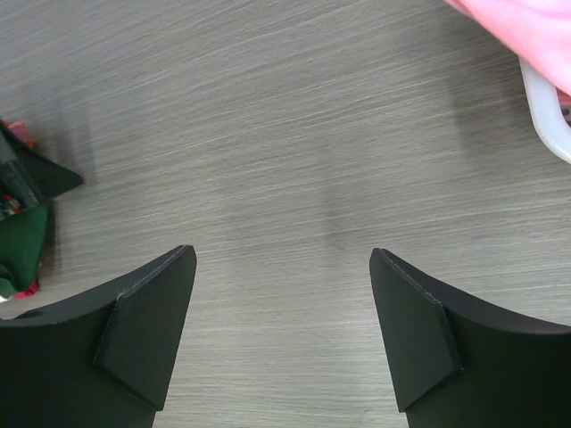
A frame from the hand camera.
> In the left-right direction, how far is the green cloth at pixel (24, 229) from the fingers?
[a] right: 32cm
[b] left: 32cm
b
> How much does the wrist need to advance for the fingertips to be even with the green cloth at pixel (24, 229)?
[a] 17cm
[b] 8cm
a
